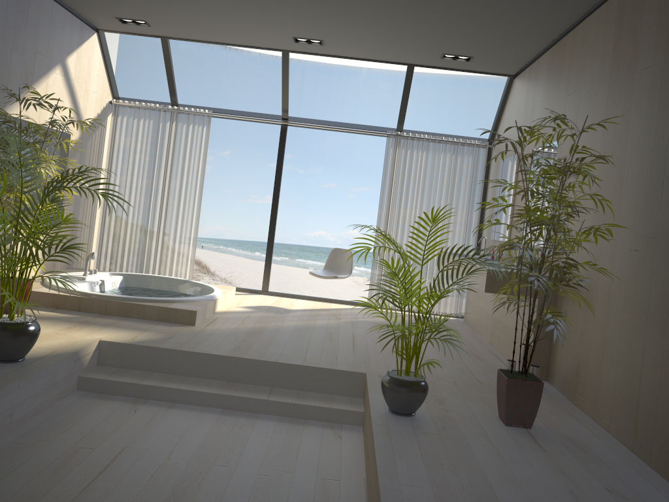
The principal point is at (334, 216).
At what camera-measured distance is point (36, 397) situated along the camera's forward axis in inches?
126

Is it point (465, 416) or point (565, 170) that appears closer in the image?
point (565, 170)

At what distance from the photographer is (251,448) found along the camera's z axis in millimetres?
3108

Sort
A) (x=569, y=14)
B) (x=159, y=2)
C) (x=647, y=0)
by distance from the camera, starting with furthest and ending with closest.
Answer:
(x=159, y=2)
(x=569, y=14)
(x=647, y=0)

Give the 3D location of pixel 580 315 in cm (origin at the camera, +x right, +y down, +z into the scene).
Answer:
(162, 65, 382)

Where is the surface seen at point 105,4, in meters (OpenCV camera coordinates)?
(-2.16, -1.99, 5.45)

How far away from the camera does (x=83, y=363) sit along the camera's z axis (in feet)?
12.2

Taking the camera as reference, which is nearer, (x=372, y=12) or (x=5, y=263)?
(x=5, y=263)

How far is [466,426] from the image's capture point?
3073mm

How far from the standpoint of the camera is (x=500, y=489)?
2.36m

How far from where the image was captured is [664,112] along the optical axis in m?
3.07

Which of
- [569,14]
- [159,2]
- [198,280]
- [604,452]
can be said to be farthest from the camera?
[198,280]

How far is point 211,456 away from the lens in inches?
116

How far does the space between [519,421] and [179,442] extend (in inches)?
72.1

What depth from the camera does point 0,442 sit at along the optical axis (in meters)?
2.84

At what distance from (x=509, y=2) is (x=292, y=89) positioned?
13258 millimetres

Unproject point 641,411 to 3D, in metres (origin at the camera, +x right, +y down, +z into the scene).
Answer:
(1.56, 0.99, 2.95)

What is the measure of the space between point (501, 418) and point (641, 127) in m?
1.83

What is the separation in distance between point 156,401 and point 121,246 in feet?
11.8

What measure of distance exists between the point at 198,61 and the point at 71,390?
14043 millimetres

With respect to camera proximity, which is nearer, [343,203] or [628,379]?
[628,379]

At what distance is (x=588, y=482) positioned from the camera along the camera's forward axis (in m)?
2.53

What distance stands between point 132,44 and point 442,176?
11.6m
